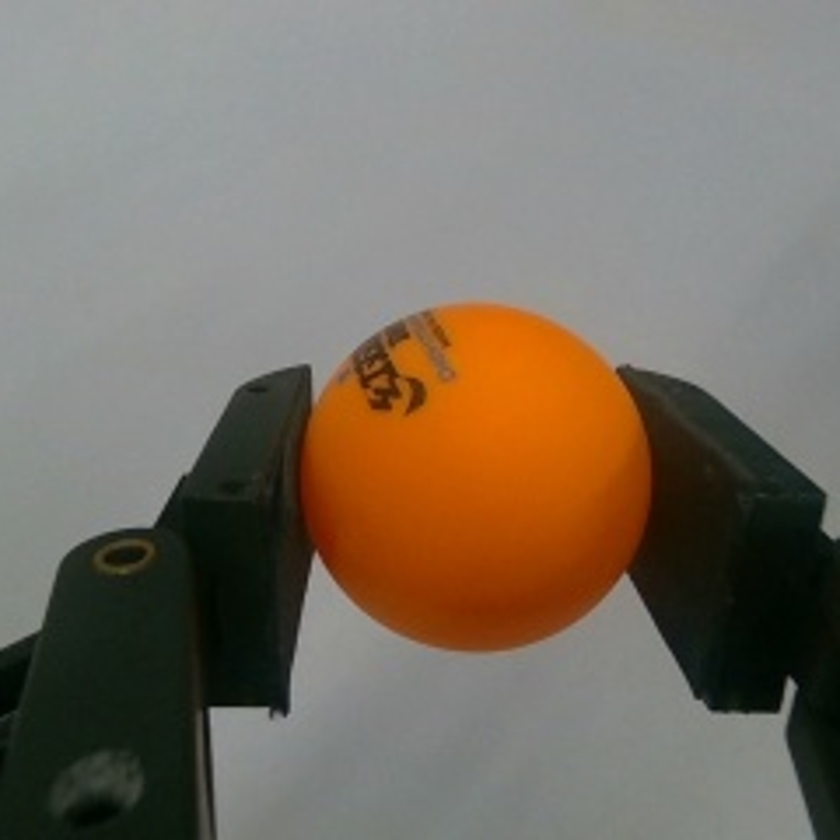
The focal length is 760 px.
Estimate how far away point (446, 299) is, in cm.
25.6
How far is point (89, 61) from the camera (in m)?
0.268
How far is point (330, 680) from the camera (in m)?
0.199
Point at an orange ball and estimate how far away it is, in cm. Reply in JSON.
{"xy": [474, 446], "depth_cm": 8.0}
